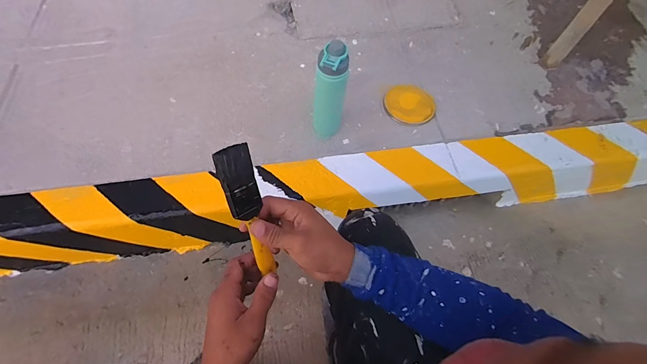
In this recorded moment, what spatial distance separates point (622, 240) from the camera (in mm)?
998

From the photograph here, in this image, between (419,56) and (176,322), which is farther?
(419,56)

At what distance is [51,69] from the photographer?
0.96 m

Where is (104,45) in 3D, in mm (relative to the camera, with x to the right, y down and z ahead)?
(-698, -433, 1029)

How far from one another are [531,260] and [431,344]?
2.378ft

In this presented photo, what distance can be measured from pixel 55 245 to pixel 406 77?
109.4 cm

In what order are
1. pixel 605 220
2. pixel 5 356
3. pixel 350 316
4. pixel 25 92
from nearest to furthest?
pixel 350 316, pixel 5 356, pixel 25 92, pixel 605 220

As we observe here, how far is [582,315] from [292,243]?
0.98 meters

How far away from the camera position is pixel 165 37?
1.07 m

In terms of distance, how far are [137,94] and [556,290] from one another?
1.33m

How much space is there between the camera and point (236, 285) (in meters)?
0.38

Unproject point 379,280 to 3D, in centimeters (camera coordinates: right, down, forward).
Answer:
(6.7, 11.9, 38.8)

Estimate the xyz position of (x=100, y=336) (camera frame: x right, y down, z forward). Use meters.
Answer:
(-0.564, 0.390, 0.818)

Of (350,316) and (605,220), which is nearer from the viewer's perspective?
(350,316)

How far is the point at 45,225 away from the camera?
749mm

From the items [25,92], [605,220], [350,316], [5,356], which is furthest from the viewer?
[605,220]

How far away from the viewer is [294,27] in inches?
43.32

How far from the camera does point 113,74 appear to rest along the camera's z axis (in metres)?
0.97

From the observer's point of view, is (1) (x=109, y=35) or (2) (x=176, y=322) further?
(1) (x=109, y=35)

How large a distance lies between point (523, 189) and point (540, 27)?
0.63 metres

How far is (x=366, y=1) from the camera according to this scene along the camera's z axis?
3.886 ft

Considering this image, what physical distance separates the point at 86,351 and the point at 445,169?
1.02 metres

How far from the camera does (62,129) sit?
866 mm
